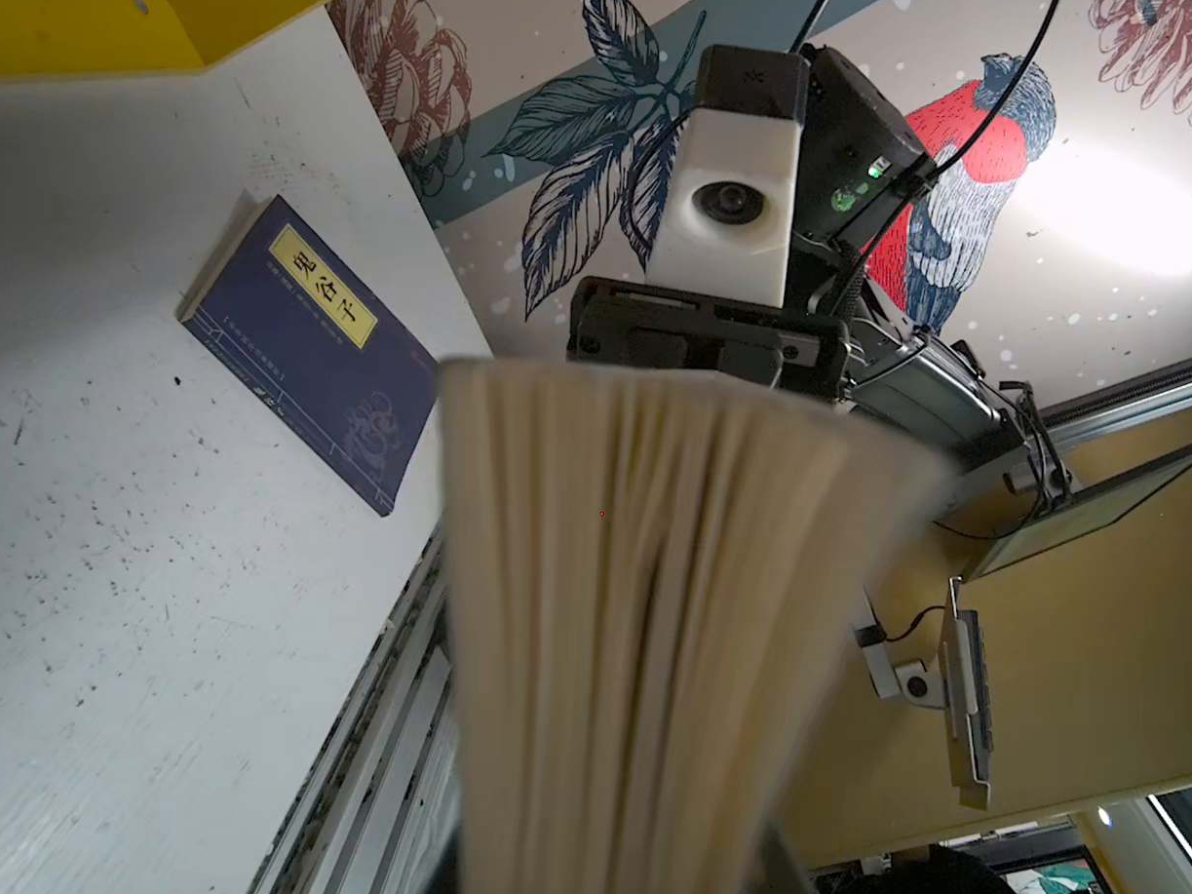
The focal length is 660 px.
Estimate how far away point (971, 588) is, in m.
0.989
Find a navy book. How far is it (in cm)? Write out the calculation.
Pixel: (285, 314)
Endpoints: (222, 251), (417, 442)
Apparent size = √((417 - 222)² + (442 - 251)²) = 273 px
True size ≈ 18.8 cm
Depth = focal length × true size / apparent size = 660 × 18.8 / 273 = 45.5 cm
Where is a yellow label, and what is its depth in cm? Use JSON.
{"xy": [350, 314], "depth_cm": 48.7}
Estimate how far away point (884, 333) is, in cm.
37.2
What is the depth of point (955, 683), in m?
0.671
